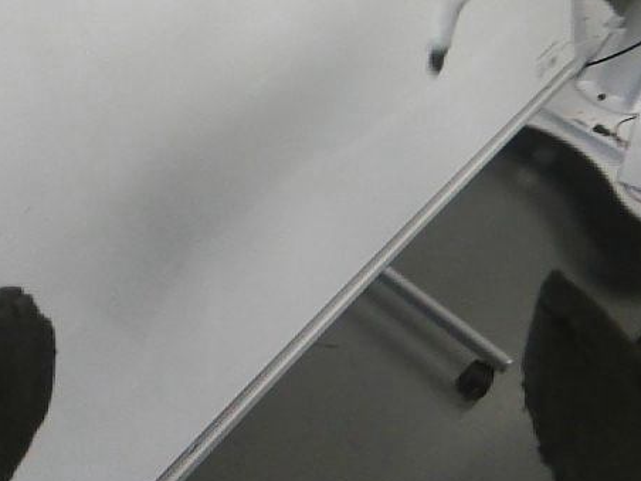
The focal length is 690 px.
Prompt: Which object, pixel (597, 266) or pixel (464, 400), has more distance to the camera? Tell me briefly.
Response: Looks like pixel (597, 266).

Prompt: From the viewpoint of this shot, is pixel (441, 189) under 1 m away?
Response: yes

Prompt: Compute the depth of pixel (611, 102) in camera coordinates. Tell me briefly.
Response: Roughly 1.66 m.

